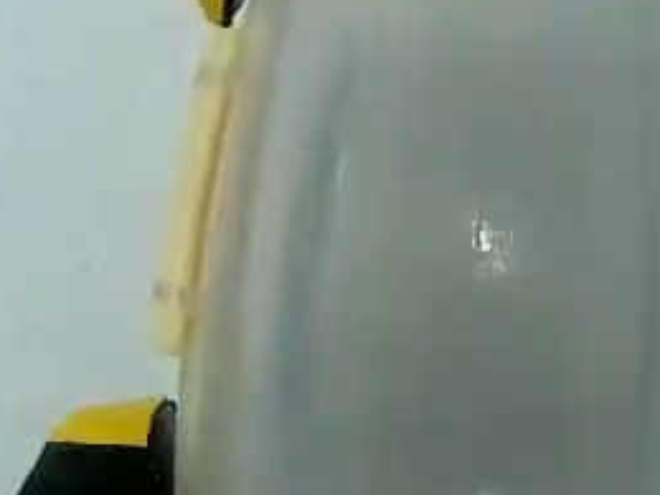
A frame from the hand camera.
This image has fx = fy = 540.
- Please identify which of the spot at pixel (148, 44) and the spot at pixel (277, 458) is nearest the camera.
- The spot at pixel (277, 458)
- At what distance from the camera does the spot at pixel (445, 432) appear? Roughly is fine. Don't use digits.
- Fourteen centimetres
- Give me the difference in range between the spot at pixel (148, 46) and the spot at pixel (272, 219), the first being farther. Roughly is fine. Don't use digits.
- Three centimetres
- Is the spot at pixel (382, 275) more in the foreground than the spot at pixel (97, 219)? True or false?
- True
- How far apart, point to point, are the spot at pixel (272, 219) and the spot at pixel (277, 458)? Roughly is fine. Don't use digits.
- Seven centimetres
